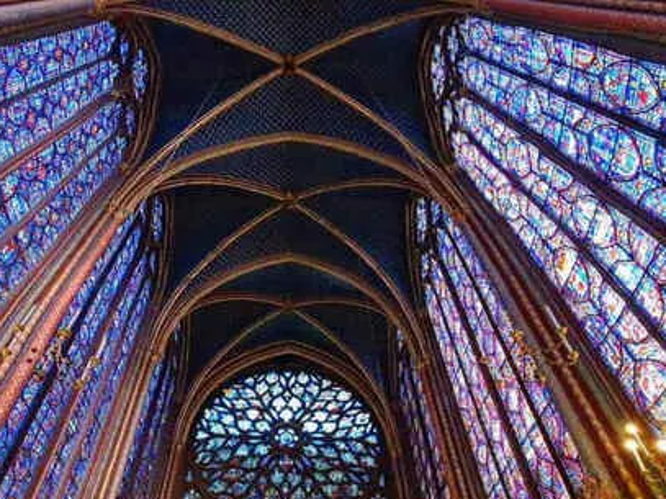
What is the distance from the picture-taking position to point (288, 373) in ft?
81.8

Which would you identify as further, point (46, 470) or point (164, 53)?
point (164, 53)

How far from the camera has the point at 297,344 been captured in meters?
25.0

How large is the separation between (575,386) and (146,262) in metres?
13.6

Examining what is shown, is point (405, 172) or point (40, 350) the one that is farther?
point (405, 172)

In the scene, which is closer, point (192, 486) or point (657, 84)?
point (657, 84)

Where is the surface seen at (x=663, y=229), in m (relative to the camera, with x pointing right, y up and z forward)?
(4.77, 0.28, 8.82)

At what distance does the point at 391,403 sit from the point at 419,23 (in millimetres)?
13891

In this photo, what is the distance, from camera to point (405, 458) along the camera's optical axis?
21121mm

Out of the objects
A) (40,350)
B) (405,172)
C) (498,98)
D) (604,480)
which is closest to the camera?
(604,480)

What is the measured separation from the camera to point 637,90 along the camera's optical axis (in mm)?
9682

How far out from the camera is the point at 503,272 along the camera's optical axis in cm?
1233

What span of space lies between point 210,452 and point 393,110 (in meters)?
14.1

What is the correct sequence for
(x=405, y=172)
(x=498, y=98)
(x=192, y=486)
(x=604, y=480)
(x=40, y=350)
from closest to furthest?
(x=604, y=480), (x=40, y=350), (x=498, y=98), (x=405, y=172), (x=192, y=486)

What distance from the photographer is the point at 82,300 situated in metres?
13.8

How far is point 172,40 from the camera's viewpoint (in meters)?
16.9

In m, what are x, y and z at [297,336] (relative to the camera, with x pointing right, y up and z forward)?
(-1.60, -3.77, 25.01)

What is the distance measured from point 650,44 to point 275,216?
45.8 ft

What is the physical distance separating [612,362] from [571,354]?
0.60 m

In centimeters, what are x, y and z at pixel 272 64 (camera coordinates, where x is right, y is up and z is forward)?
(-184, 551, 1734)

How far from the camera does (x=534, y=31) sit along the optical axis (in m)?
12.5

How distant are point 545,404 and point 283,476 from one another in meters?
12.3

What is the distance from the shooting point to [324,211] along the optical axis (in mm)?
20665
